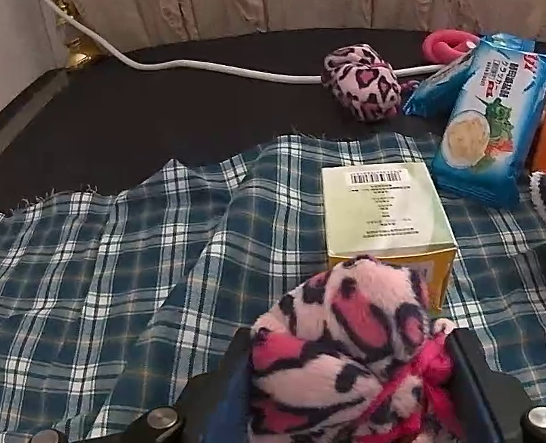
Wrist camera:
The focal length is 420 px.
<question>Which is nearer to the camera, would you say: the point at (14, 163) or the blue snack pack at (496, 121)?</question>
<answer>The blue snack pack at (496, 121).</answer>
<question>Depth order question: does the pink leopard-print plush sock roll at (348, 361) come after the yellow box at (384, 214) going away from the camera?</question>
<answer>No.</answer>
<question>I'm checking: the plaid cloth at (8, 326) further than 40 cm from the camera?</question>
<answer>No.</answer>
